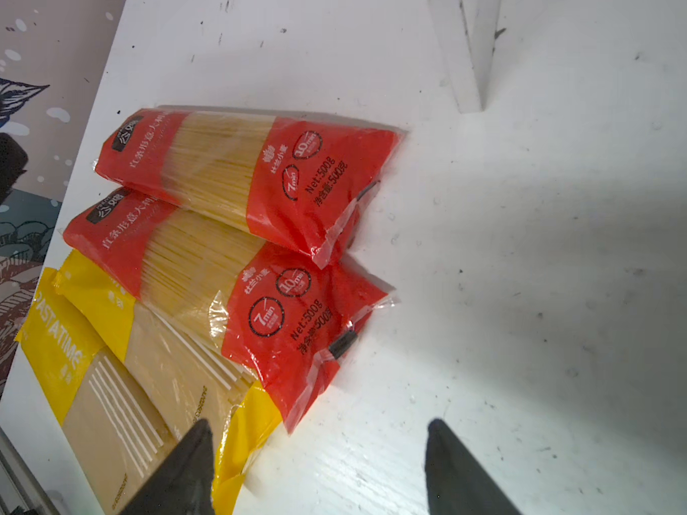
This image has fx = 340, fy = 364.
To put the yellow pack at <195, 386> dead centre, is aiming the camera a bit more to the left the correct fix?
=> yes
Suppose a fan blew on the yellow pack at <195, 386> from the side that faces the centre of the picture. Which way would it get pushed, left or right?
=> left
